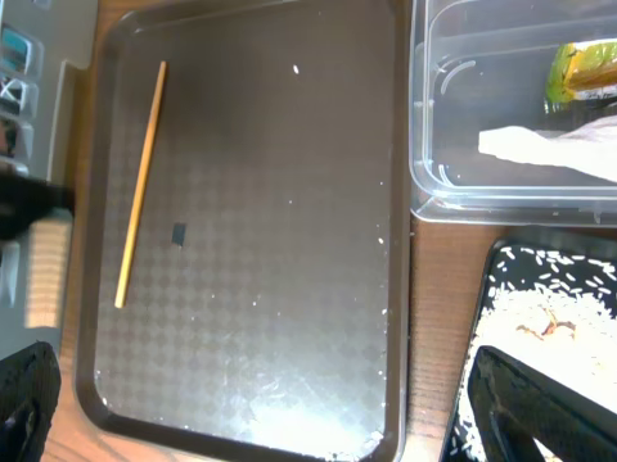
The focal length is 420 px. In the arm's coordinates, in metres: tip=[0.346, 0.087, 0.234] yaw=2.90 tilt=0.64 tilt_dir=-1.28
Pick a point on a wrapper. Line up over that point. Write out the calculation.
Wrapper: pixel (604, 67)
Where the gripper would land: (371, 310)
Error right in the image: about 0.146 m
Error up in the image: about 0.154 m
Image right, in the arm's axes = (cos(yaw), sin(yaw)) = (cos(2.90), sin(2.90)) = (-0.971, 0.239)
Image up, in the arm's axes = (-sin(yaw), cos(yaw)) = (-0.239, -0.971)
Move = error right * image right + error up * image up = 0.146 * (-0.971, 0.239) + 0.154 * (-0.239, -0.971) = (-0.179, -0.115) m
New position = tip + move = (0.346, 0.087) + (-0.179, -0.115) = (0.167, -0.028) m
Distance to move = sqrt((-0.179)^2 + (-0.115)^2) = 0.213 m
Already lined up (within 0.02 m)? 0.213 >= 0.02, so no
